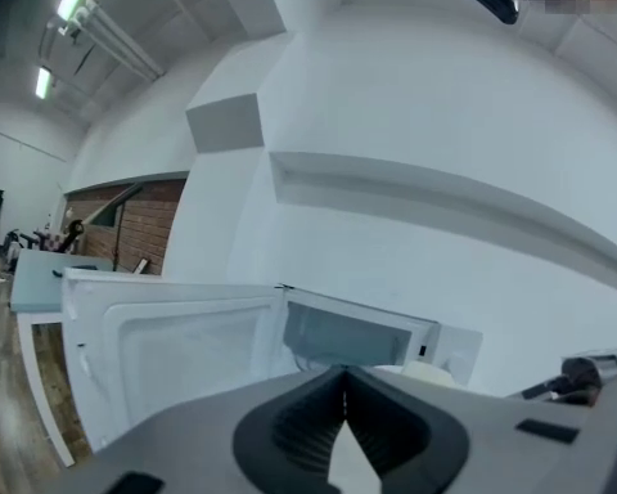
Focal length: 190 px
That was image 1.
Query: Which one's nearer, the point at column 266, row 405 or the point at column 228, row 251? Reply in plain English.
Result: Between the point at column 266, row 405 and the point at column 228, row 251, the one closer to the camera is the point at column 266, row 405.
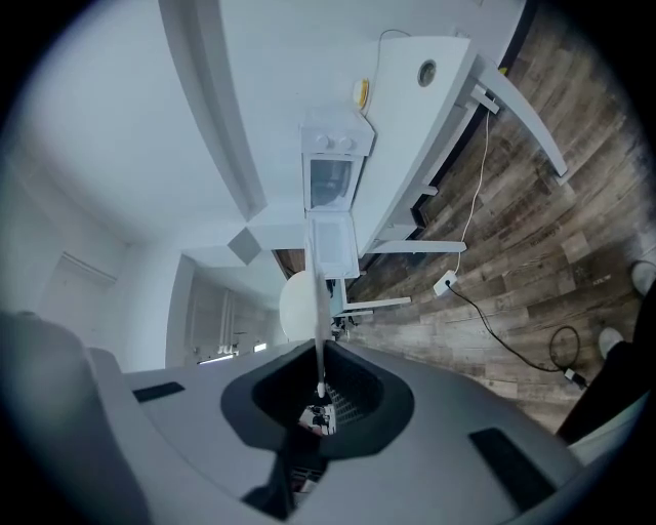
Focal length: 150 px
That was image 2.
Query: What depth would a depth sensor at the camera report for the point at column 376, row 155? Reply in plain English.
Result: The camera sees the point at column 376, row 155 at a depth of 18.1 inches.
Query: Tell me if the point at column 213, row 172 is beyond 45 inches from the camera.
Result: no
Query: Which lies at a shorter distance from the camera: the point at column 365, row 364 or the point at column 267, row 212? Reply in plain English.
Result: In the comparison between the point at column 365, row 364 and the point at column 267, row 212, the closer to the camera is the point at column 365, row 364.
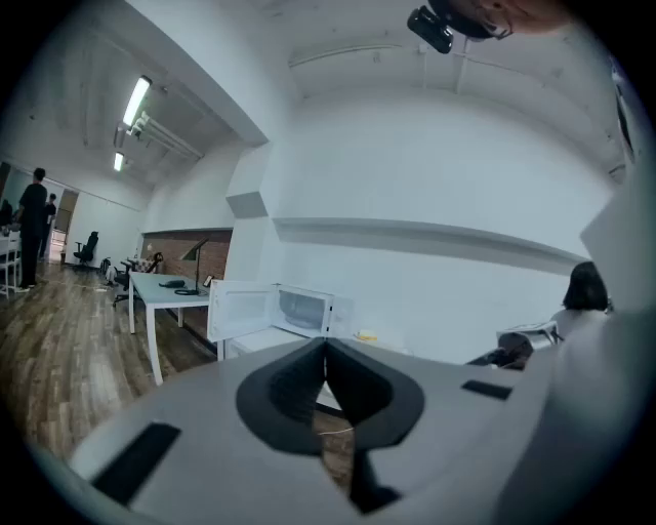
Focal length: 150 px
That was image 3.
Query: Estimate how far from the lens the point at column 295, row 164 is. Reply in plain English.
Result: Looking through the camera, the point at column 295, row 164 is about 44.8 inches away.
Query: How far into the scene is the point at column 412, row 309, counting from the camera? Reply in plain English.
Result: From the lens, the point at column 412, row 309 is about 35.2 inches away.
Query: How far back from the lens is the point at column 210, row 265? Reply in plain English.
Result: Relative to the camera, the point at column 210, row 265 sits at a depth of 61.7 inches.
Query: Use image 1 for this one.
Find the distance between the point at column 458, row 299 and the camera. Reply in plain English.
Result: The point at column 458, row 299 is at a depth of 22.4 inches.
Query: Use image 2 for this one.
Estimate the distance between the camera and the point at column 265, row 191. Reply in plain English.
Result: The depth of the point at column 265, row 191 is 39.9 inches.
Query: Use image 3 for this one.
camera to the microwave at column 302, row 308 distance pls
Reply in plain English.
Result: The depth of the microwave at column 302, row 308 is 33.2 inches.
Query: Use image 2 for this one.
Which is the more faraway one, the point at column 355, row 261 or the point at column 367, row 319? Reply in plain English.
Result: Of the point at column 355, row 261 and the point at column 367, row 319, the more remote from the camera is the point at column 367, row 319.
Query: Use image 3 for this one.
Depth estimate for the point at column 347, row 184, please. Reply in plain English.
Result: The camera sees the point at column 347, row 184 at a depth of 38.3 inches.
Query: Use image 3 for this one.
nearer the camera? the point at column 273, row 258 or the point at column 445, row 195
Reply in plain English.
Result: In the comparison between the point at column 273, row 258 and the point at column 445, row 195, the closer to the camera is the point at column 445, row 195.
